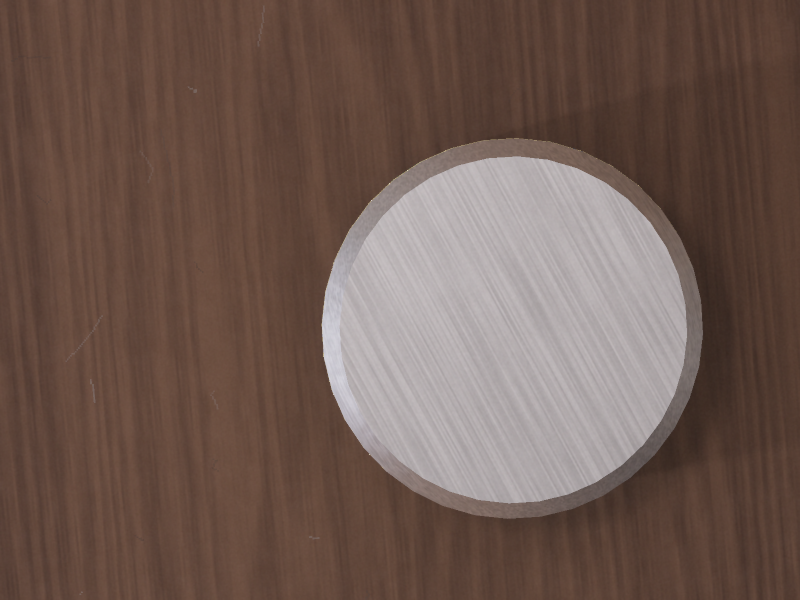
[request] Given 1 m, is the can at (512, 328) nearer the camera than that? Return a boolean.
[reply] True
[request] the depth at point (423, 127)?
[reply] 0.576 m
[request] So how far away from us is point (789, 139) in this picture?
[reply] 0.577 m
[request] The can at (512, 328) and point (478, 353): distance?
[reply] 0.009 m
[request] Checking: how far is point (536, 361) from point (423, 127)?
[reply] 0.068 m
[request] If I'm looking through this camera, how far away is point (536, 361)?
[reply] 0.544 m
